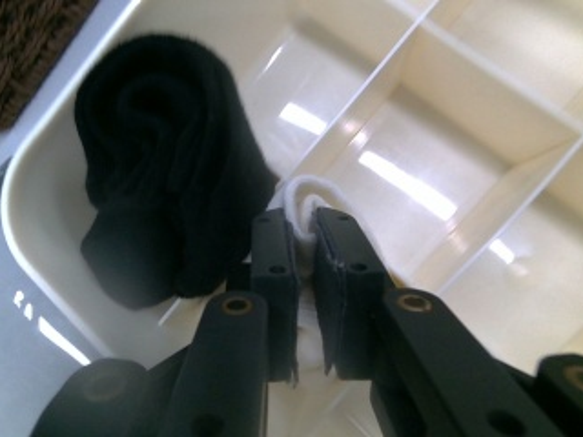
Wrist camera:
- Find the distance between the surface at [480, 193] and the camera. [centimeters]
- 16.1 centimetres
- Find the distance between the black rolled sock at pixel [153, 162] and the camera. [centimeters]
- 10.8 centimetres
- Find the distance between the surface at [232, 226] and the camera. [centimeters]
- 10.6 centimetres
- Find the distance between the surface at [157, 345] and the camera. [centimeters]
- 11.9 centimetres
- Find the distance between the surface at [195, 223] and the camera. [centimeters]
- 10.7 centimetres
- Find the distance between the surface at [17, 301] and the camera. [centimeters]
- 19.2 centimetres
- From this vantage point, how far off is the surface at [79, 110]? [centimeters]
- 10.5 centimetres
